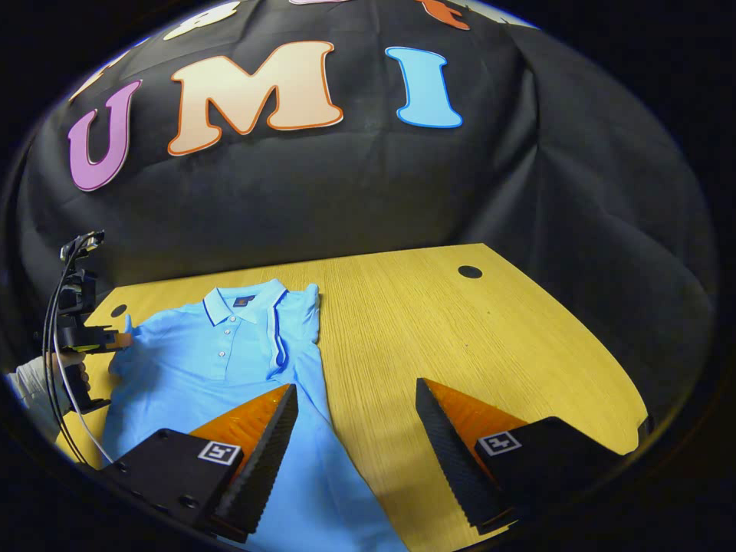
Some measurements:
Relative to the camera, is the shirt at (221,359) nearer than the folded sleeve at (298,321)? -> Yes
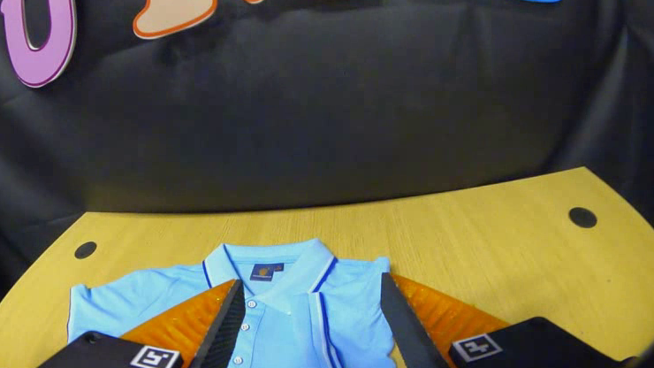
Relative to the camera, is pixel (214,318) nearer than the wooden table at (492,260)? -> Yes
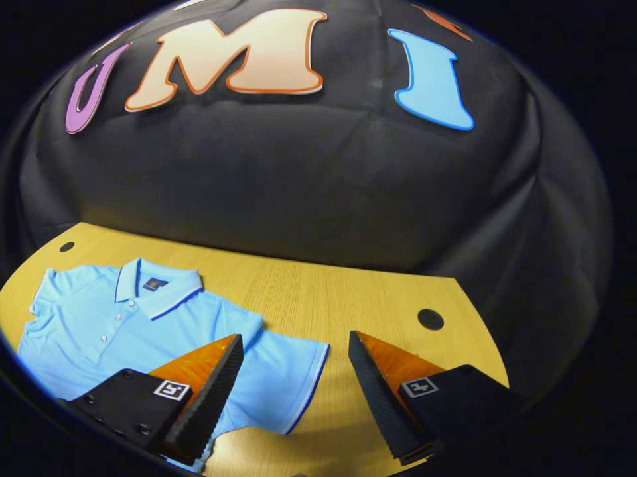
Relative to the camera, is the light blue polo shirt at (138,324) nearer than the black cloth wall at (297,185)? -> Yes
